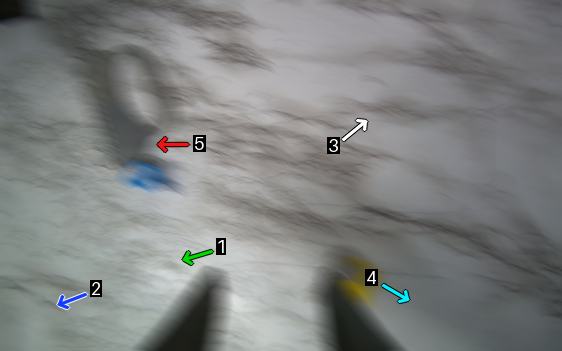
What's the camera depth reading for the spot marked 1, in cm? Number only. 18.4
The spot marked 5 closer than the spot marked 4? no
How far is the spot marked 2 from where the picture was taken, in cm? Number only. 18.9
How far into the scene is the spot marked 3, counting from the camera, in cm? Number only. 19.0
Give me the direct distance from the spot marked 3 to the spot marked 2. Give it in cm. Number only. 33.8
